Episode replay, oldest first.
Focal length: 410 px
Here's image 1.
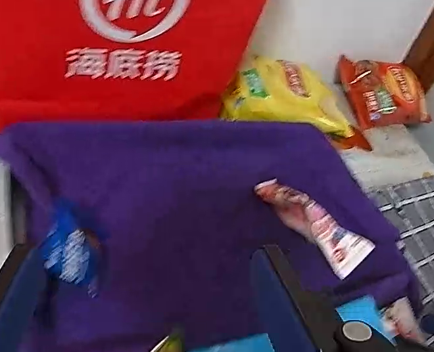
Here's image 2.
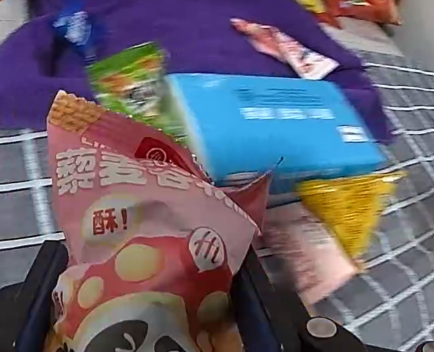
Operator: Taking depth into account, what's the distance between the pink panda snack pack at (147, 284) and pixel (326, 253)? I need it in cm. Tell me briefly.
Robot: Around 20.5 centimeters, point to point.
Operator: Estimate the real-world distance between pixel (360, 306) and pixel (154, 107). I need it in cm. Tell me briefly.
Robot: 19.7 centimeters
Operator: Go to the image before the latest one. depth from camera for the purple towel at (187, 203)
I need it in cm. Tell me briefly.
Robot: The camera is 36.0 centimeters from the purple towel at (187, 203).
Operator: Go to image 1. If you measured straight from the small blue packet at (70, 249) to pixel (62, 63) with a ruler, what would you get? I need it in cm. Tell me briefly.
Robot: It's about 15.3 centimeters.
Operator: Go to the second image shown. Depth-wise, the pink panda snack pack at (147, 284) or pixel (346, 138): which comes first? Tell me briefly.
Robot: The pink panda snack pack at (147, 284).
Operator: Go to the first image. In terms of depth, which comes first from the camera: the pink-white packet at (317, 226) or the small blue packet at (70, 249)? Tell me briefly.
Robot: The small blue packet is closer.
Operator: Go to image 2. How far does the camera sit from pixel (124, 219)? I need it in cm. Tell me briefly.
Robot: The camera is 9.4 centimeters from pixel (124, 219).
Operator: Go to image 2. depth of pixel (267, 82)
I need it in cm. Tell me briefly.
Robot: About 29.0 centimeters.
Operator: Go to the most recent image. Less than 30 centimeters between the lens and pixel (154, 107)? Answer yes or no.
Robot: yes
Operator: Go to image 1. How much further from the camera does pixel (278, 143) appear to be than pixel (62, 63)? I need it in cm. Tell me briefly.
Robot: About 13.4 centimeters further away.
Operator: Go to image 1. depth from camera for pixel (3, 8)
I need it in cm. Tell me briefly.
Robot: 24.2 centimeters.
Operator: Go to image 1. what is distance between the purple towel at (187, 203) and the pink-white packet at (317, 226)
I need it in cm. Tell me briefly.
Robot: Looks like 12.2 centimeters.
